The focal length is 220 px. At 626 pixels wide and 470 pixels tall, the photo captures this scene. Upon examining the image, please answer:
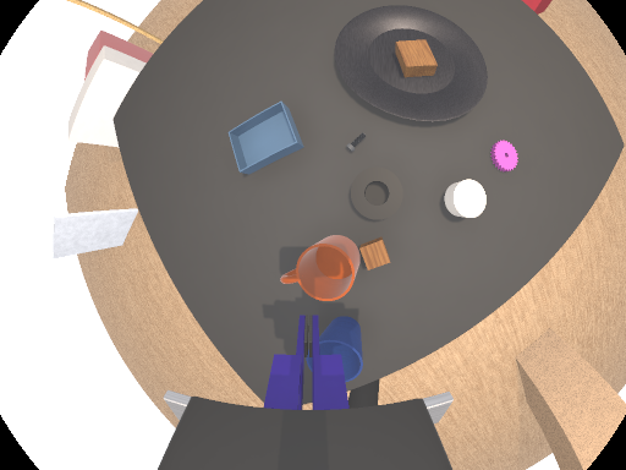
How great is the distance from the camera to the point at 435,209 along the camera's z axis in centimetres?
27.3

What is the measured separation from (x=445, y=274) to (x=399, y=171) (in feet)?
0.522

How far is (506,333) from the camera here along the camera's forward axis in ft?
3.121

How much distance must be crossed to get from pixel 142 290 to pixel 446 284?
2574 mm

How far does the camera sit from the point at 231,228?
0.365m

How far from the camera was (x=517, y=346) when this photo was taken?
0.924 metres

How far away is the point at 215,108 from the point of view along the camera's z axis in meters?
0.350

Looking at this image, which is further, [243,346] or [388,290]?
[243,346]

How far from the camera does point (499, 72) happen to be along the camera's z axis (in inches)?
8.04

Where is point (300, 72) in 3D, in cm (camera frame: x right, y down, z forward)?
(-2.1, -26.4, 29.9)

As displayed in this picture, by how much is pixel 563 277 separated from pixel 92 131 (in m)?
3.250

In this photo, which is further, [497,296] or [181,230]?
[181,230]

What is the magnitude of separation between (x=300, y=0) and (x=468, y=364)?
1.842 metres

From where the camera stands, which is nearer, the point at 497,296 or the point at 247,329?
the point at 497,296

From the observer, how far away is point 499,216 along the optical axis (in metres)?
0.244

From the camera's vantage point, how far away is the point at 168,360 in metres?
1.894

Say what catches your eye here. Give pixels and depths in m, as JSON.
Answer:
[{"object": "cylinder", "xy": [466, 198], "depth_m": 0.225}, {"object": "mug", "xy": [327, 268], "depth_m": 0.322}, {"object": "cup", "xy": [345, 335], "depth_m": 0.259}, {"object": "cube", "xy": [374, 253], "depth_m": 0.274}, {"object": "tray", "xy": [264, 138], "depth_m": 0.326}, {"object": "block", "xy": [416, 58], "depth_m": 0.218}]

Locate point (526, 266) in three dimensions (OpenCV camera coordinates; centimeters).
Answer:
(33.2, 4.9, 23.5)
